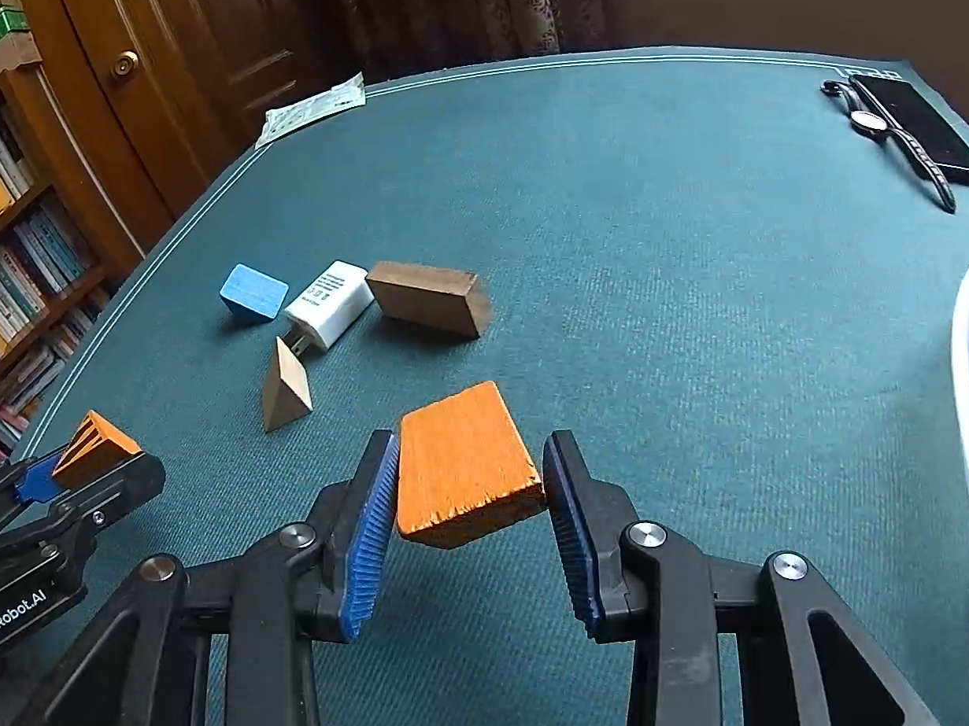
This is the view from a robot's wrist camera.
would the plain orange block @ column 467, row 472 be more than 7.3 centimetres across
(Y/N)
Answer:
N
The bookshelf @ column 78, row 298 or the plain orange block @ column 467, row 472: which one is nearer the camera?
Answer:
plain orange block
